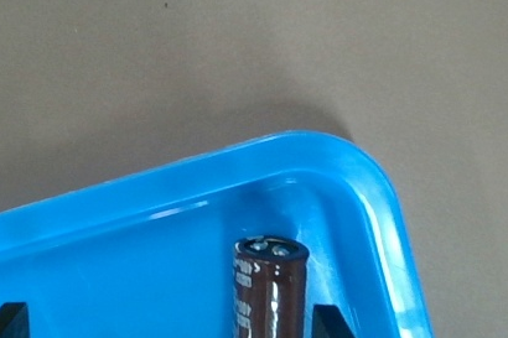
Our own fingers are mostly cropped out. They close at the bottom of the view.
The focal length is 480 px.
left-right and up-down from the gripper axis to the blue tray at <118, 264> (inches; positive means right and up): [-1.0, +0.3]
hand lateral shift for the dark brown capacitor at <269, 264> (inches; count right as positive): +1.4
fingers-to-dark brown capacitor at <269, 264> vertical offset, tool frame (inches; use signs: + is up): +0.7
the dark brown capacitor at <269, 264> approach depth from the gripper tips (inches): 0.6
the blue tray at <118, 264> offset from the gripper tips along pointing direction (inches): 1.8
